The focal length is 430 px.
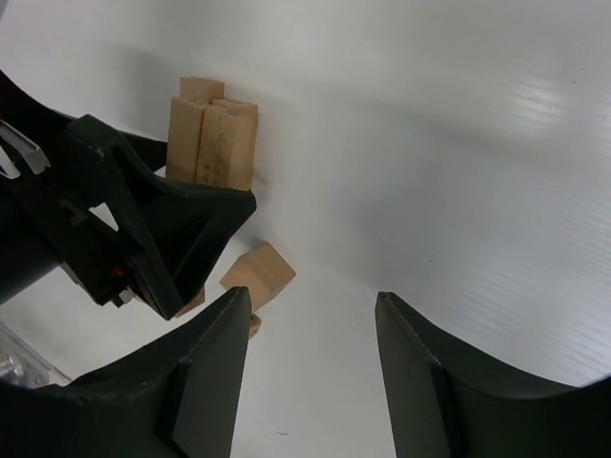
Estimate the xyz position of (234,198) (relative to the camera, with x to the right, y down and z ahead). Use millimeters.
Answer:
(-39, -17, 238)

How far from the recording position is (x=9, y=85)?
20.5 cm

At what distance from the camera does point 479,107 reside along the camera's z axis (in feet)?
0.65

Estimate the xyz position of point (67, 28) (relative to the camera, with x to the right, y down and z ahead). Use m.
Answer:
(-0.182, -0.153, 0.332)

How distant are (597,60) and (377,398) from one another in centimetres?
22.0

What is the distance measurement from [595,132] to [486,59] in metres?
0.06

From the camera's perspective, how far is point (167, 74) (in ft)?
0.96

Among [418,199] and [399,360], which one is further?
[418,199]

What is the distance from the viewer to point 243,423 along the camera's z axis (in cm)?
35.5

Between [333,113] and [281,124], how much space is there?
3.5cm

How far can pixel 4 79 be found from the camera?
0.20 m

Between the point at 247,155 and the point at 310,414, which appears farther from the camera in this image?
the point at 310,414

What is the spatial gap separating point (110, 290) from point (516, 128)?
0.668 ft

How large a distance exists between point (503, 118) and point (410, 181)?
5.3 centimetres

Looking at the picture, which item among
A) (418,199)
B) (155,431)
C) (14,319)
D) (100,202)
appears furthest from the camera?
(14,319)

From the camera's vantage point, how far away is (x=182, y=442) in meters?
0.07

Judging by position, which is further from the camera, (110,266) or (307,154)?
(307,154)

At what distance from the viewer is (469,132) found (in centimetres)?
20.2

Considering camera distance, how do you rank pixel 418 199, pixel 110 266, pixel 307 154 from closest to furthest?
pixel 110 266, pixel 418 199, pixel 307 154

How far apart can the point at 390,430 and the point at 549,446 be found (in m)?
0.26

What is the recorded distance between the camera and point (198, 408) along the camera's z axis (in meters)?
0.08

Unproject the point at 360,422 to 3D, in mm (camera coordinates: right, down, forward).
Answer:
(38, 133, 287)

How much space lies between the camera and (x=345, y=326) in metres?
0.27
